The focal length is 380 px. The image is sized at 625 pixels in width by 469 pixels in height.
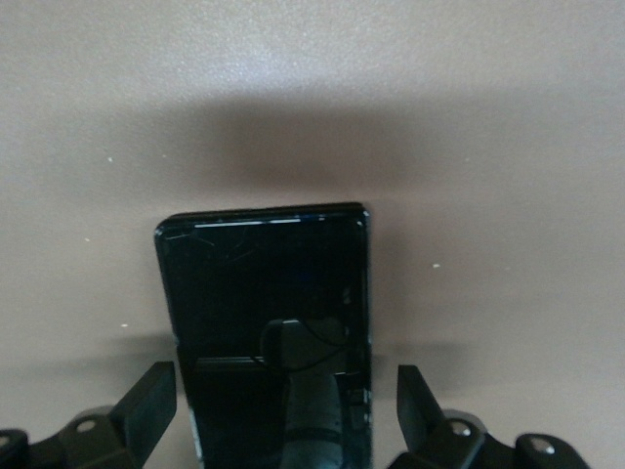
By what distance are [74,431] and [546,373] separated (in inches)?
6.85

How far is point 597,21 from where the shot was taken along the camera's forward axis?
4.57 inches

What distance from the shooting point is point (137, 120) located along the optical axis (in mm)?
123

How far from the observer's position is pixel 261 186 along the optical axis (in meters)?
0.131

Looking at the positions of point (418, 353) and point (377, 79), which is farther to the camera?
point (418, 353)

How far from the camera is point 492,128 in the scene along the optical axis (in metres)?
0.126

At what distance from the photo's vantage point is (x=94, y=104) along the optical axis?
121 mm

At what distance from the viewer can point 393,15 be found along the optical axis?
4.50 inches

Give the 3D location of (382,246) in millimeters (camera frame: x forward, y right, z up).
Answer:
(139, 25, -4)

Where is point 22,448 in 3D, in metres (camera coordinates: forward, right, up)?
(0.102, -0.079, -0.058)

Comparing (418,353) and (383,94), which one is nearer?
(383,94)

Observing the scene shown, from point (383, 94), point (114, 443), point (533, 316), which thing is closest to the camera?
point (114, 443)

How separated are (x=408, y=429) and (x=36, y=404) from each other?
153mm

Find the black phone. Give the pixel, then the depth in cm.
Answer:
(266, 323), 13.4 cm

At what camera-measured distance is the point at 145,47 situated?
0.379 ft

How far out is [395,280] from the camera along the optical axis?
0.471ft

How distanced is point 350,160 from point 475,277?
0.216 ft

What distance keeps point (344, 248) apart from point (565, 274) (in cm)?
8.9
